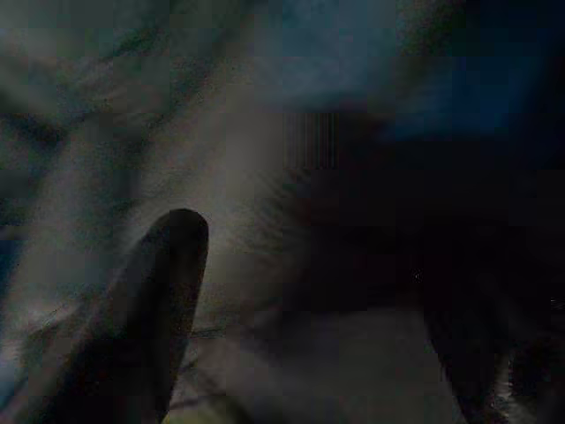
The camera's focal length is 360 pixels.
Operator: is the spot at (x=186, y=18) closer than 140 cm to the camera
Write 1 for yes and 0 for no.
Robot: 1
